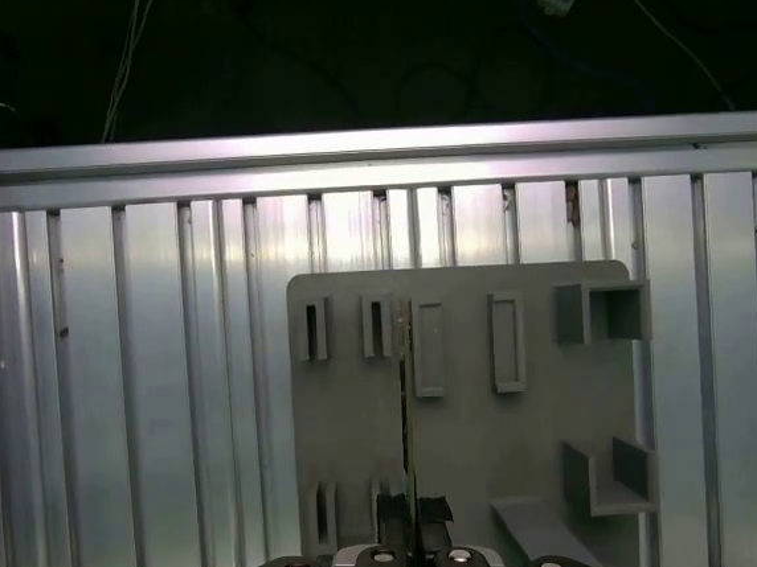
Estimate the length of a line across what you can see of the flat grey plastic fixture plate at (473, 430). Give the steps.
Real size ≈ 20.6 cm
Edges: (295, 420), (634, 420)
Apparent size = 634 - 295 = 339 px
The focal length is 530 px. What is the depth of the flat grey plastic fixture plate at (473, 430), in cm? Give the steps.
Distance = focal length * real size / apparent size = 530 * 20.6 / 339 = 32.2 cm
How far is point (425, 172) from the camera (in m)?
0.322
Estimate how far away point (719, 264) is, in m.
0.326
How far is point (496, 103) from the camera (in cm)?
115.2
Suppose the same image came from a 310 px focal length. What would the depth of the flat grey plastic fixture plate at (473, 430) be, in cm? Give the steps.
Distance = focal length * real size / apparent size = 310 * 20.6 / 339 = 18.8 cm
